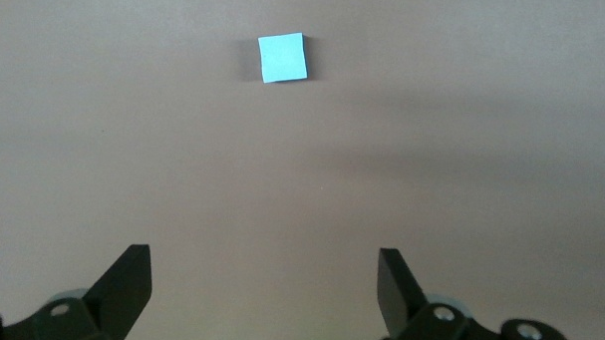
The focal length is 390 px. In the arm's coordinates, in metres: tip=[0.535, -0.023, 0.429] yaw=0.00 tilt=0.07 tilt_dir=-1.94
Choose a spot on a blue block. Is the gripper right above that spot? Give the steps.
Blue block: pixel (283, 59)
Spot straight below the gripper: (290, 120)
Gap right in the image ~ -0.006 m
Gap up in the image ~ 0.092 m
Image right, in the arm's axes = (cos(yaw), sin(yaw)) = (cos(0.00), sin(0.00)) = (1.000, 0.000)
Image up, in the arm's axes = (-sin(yaw), cos(yaw)) = (0.000, 1.000)
Move = gap right * image right + gap up * image up = -0.006 * (1.000, 0.000) + 0.092 * (0.000, 1.000) = (-0.006, 0.092) m
Target = tip + move = (0.535, -0.023) + (-0.006, 0.092) = (0.529, 0.069) m
Distance to move = sqrt((-0.006)**2 + 0.092**2) = 0.092 m
Lined up (within 0.02 m)? 0.092 >= 0.02, so no
